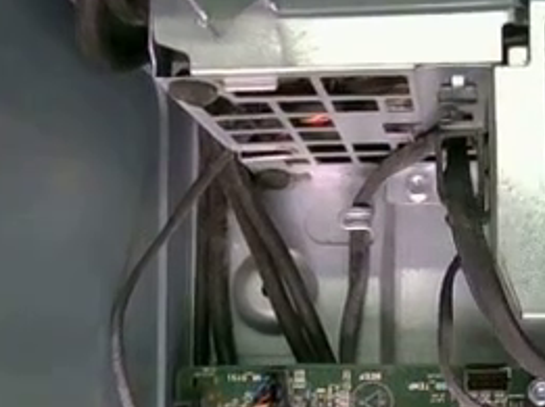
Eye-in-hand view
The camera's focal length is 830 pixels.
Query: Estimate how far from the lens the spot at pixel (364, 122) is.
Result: Seen from the camera, the spot at pixel (364, 122) lies at a depth of 220 mm.
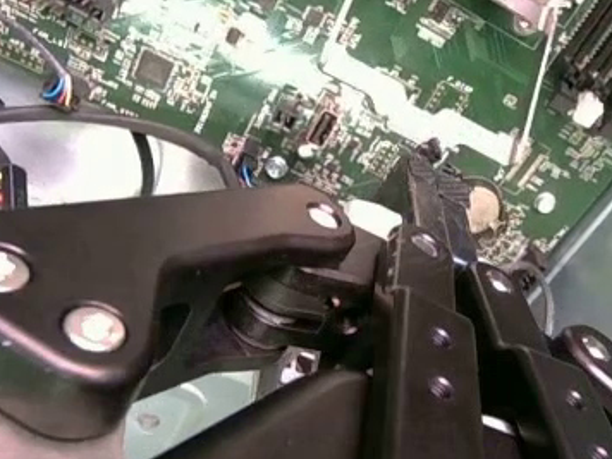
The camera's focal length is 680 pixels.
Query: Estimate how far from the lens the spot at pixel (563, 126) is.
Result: Seen from the camera, the spot at pixel (563, 126) lies at a depth of 233 mm.
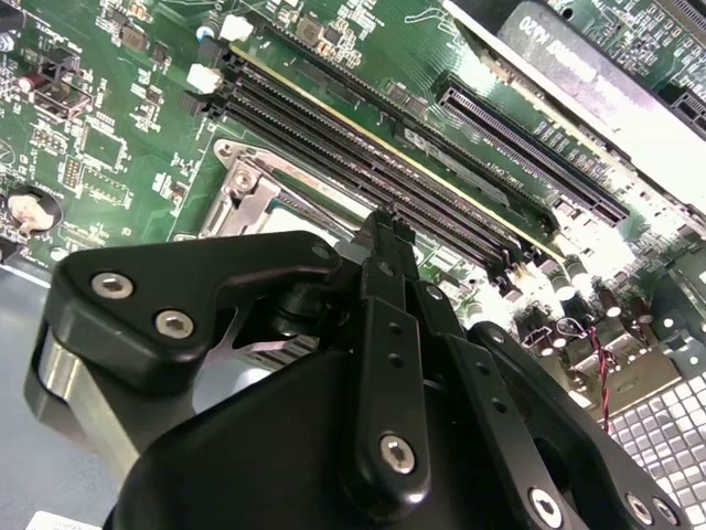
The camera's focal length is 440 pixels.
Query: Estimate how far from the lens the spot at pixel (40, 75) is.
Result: Seen from the camera, the spot at pixel (40, 75) lies at a depth of 156 mm.
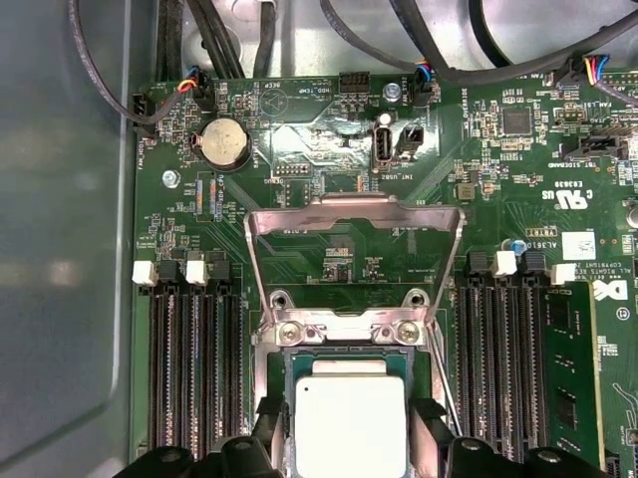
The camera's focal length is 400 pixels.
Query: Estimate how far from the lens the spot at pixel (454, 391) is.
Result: Seen from the camera, the spot at pixel (454, 391) lies at a depth of 156 mm.
